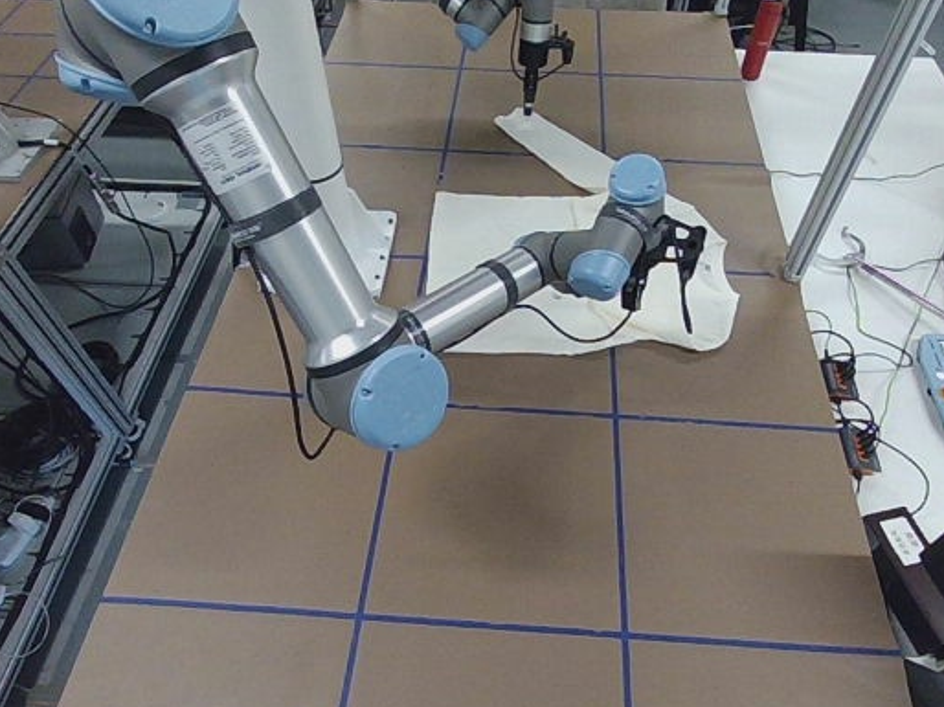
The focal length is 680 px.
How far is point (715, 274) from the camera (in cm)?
145.4
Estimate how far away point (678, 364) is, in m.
1.314
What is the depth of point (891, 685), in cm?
96.7
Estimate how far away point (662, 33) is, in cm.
207.2
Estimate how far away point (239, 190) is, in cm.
61.8
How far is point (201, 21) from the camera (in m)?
0.537
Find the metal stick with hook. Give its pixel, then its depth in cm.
(858, 259), 162.9 cm
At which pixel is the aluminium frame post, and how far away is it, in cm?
(910, 32), 101.7 cm
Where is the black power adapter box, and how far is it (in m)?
(899, 540), 1.139 m
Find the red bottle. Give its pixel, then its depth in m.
(766, 26), 1.979 m
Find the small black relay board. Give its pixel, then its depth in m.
(840, 375), 1.382 m
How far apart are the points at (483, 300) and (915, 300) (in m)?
1.166
